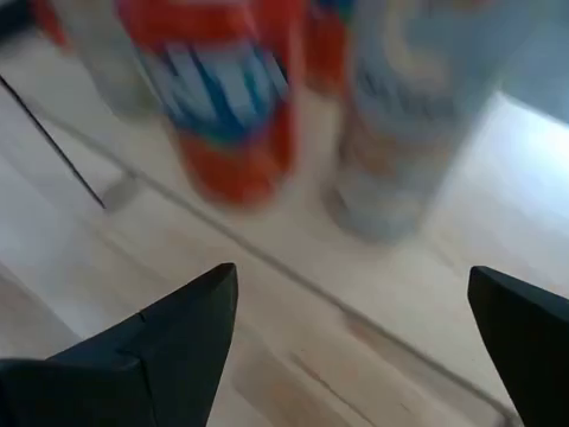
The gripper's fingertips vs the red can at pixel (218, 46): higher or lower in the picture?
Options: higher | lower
lower
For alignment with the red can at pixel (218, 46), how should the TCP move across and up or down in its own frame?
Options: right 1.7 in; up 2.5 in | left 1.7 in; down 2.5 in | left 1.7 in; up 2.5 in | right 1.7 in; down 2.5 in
left 1.7 in; up 2.5 in
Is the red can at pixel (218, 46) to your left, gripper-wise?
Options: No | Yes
Yes
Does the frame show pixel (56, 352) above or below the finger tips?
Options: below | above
below
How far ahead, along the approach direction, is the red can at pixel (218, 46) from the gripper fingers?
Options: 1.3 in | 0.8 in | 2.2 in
1.3 in
